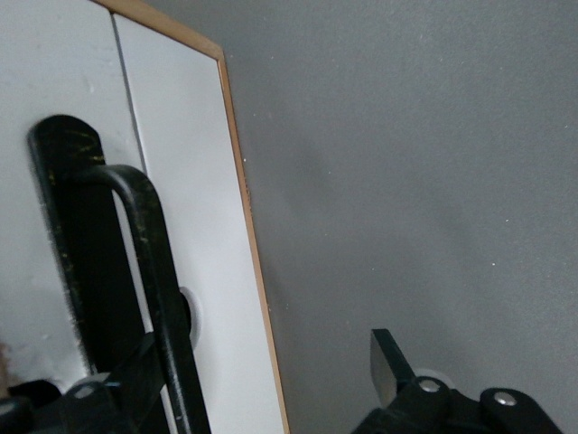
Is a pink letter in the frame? No
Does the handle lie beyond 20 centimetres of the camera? No
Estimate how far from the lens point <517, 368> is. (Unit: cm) 25.6 centimetres
